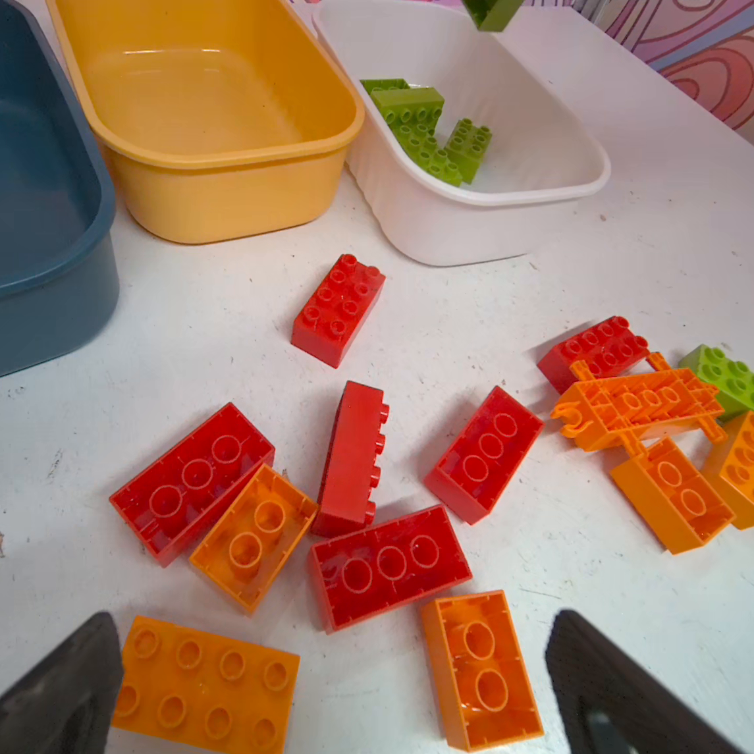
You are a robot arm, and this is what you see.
Sweeping your eyes across this photo in one direction, from which side, left or right, should you start so that the orange brick at [490, 714] is seen before the small green brick at [749, 393]?

left

Suppose someone insists the studs-up brick at [209, 689] is not farther from the camera than the small green brick at [749, 393]. Are they wrong or right?

right

When handing tools across in bottom-to-top image order, which of the orange brick at [490, 714] or the small green brick at [749, 393] passes over first?

the orange brick

If you covered the left half of this photo with your hand, would most of the studs-up brick at [209, 689] still be visible?

no

The studs-up brick at [209, 689] gets reached by a sideways scan starting at the image centre if the scan goes which way, left or right?

left

Suppose the small green brick at [749, 393] gets flicked horizontally so it crosses the whole picture before leaving. Does it go left or right?

left

